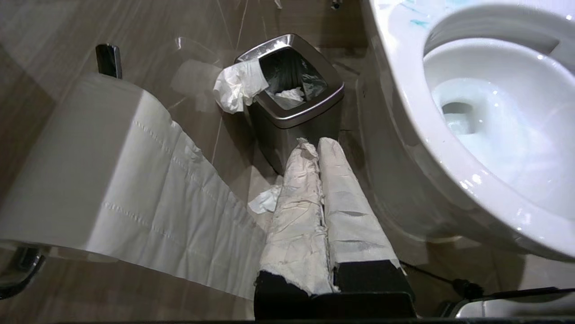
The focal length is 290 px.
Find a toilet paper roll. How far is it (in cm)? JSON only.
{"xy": [120, 195], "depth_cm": 16.2}
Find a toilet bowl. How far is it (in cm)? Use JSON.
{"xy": [466, 81], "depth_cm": 57.9}
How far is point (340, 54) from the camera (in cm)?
107.5
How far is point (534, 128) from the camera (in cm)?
51.2
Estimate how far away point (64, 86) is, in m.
0.227
